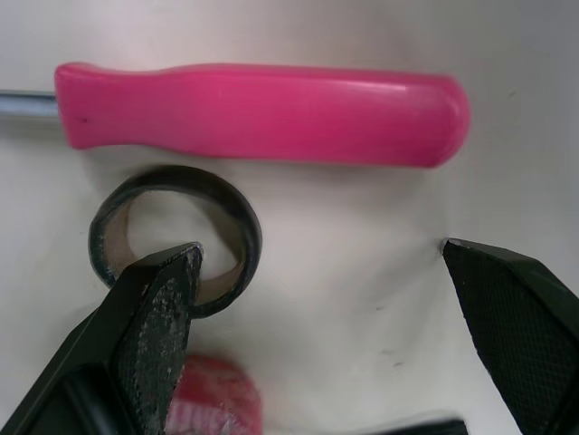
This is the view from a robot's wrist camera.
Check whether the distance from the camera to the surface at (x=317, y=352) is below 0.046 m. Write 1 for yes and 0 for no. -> 0
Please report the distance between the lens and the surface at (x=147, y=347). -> 0.06 m
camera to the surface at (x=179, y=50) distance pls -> 0.08 m
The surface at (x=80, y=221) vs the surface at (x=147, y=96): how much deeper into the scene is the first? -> 0.02 m
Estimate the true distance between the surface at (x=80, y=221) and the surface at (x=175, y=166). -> 0.03 m
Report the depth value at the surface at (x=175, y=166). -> 0.08 m
